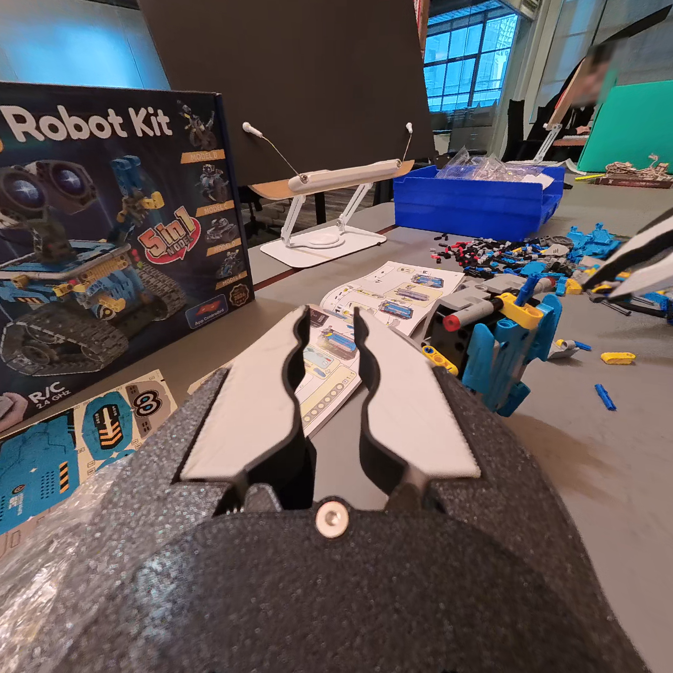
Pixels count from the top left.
more distant of the spot at column 31, row 402 / the blue bin at pixel column 473, row 204 = The blue bin at pixel column 473, row 204.
the printed kit box at pixel column 109, row 236 z distance from camera = 9.4 in.
nearer item, the sticker sheet at pixel column 73, row 437 vs the open instruction booklet at pixel column 393, row 295 = The sticker sheet.
the spot at column 211, row 553 depth from viewpoint = 1.9 in.
the spot at column 81, row 83 distance from lens = 111.7 in.
sensor-to-spot at column 435, row 494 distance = 2.4 in.
